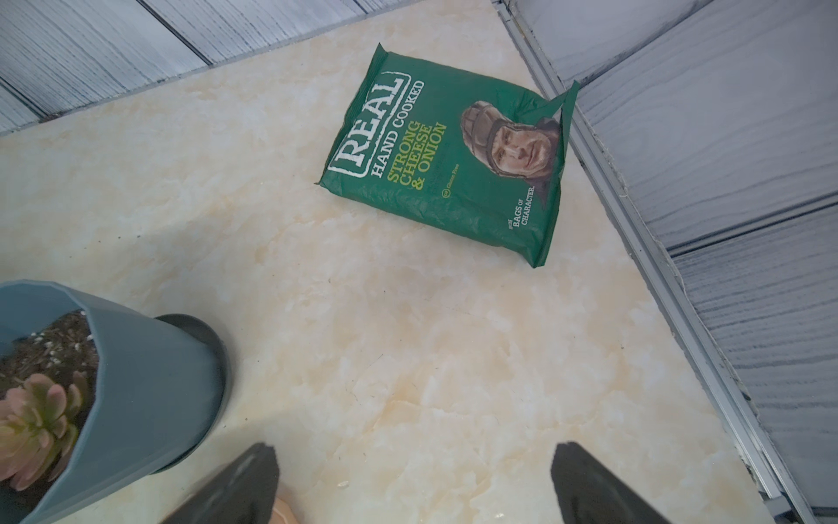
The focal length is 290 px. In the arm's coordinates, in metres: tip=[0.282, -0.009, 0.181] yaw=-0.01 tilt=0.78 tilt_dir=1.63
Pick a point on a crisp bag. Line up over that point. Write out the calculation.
Crisp bag: pixel (452, 158)
Where the gripper would land: (430, 399)
Offset right in the picture ~ 0.026 m
Offset up in the picture ~ 0.214 m
Picture right, in the arm's axes = (cos(yaw), sin(yaw)) = (cos(-0.01), sin(-0.01)) = (1.000, -0.010)
Picture up, in the arm's axes = (-sin(yaw), cos(yaw)) = (0.010, 1.000)
Move = offset right * picture right + offset up * picture up = 0.026 * (1.000, -0.010) + 0.214 * (0.010, 1.000) = (0.028, 0.214) m
Goal = tip + move = (0.282, -0.009) + (0.028, 0.214) = (0.310, 0.205) m
Length of the move = sqrt(0.028**2 + 0.214**2) = 0.216 m
Lined up to begin with (within 0.02 m)? 0.216 >= 0.02, so no
